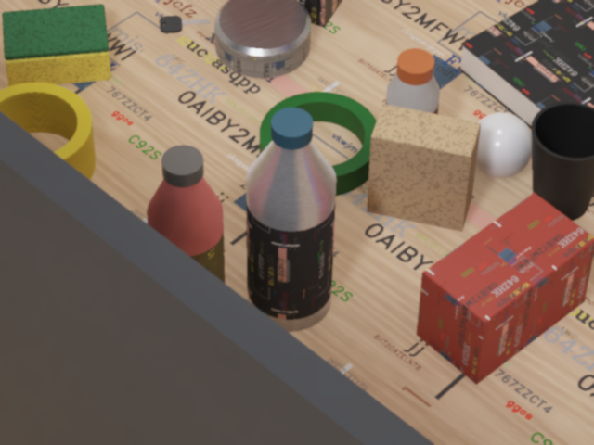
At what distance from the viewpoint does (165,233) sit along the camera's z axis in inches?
54.18

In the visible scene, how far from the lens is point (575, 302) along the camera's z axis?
58.71 inches

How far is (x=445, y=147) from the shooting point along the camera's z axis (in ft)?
4.89

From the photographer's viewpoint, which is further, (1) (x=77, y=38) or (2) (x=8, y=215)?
(1) (x=77, y=38)

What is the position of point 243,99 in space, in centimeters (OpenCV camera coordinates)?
(-4.6, -10.7, 165.1)

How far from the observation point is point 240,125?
5.348 ft

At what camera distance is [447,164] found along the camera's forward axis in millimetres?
1498

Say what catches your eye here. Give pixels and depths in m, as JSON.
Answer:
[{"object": "sponge", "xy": [57, 44], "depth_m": 1.636}, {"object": "box", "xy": [422, 167], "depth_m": 1.508}]

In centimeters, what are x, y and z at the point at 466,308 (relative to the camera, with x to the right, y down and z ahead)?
(12.5, 6.3, 140.0)

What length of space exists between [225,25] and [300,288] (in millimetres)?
321

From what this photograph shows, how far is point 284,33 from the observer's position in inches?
65.22

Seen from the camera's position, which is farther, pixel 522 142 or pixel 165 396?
pixel 522 142

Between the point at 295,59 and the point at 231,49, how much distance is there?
57 millimetres

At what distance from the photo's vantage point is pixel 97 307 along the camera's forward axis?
0.88 meters

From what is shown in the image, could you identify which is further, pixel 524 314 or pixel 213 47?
pixel 213 47

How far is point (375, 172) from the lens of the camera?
5.010ft

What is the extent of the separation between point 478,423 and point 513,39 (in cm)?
39.6

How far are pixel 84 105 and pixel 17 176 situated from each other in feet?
2.37
